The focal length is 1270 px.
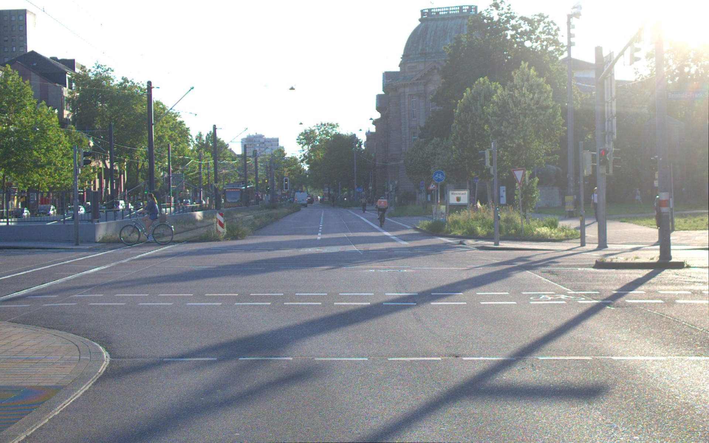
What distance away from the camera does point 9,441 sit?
7.88 meters

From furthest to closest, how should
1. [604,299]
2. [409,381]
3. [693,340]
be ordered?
[604,299]
[693,340]
[409,381]

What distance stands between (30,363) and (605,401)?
5322 millimetres

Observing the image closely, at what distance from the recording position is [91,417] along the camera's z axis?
891 cm

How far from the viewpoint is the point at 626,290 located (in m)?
20.4

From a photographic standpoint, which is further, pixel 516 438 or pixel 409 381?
pixel 409 381

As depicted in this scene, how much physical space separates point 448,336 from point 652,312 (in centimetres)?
407

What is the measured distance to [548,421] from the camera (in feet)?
28.6

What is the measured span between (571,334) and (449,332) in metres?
1.37

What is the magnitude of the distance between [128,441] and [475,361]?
474cm

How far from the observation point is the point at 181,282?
22628 millimetres

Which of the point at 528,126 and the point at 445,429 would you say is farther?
the point at 528,126

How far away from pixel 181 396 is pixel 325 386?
3.89 ft

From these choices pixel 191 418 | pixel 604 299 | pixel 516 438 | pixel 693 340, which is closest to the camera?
pixel 516 438

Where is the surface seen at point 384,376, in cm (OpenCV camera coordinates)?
(29, 138, 1100)

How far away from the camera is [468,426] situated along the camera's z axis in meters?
8.54

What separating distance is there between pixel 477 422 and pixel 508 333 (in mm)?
5679

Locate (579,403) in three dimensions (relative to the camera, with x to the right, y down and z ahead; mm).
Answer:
(1705, 1388, 9479)

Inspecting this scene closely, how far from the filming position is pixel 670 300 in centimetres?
1844

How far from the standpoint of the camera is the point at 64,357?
11988mm

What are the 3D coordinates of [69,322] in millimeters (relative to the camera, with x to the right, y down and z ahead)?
(-3505, 1299, 15691)

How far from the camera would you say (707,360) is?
40.0 feet

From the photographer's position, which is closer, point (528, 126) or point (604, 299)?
point (604, 299)
